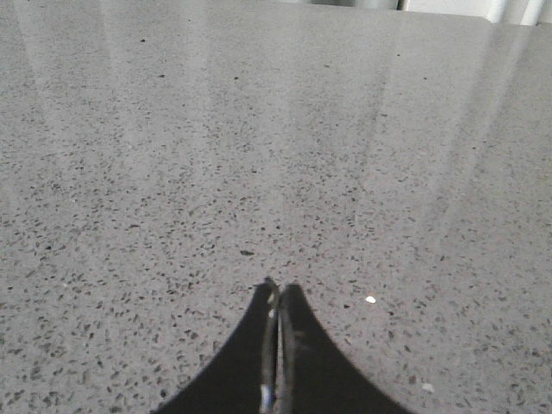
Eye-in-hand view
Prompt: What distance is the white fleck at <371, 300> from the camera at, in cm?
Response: 17.5 centimeters

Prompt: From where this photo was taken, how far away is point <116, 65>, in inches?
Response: 14.2 inches

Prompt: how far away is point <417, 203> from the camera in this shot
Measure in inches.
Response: 9.1 inches

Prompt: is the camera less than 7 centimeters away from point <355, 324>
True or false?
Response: False

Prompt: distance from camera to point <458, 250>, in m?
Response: 0.204 meters

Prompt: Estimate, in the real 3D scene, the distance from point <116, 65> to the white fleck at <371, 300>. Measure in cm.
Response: 30.0 centimeters

